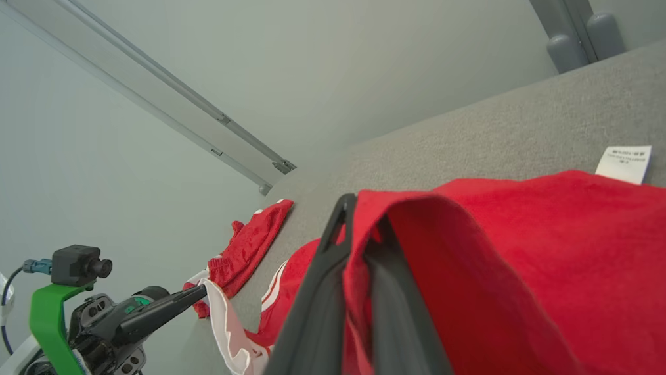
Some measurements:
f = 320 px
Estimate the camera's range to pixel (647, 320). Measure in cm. 14.0 cm
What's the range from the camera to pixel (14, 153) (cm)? 72.8 cm
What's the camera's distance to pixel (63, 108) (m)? 0.801 m
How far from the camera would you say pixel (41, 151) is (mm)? 758 mm
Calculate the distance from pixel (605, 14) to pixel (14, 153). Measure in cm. 116.8 cm
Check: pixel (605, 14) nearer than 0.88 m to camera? yes
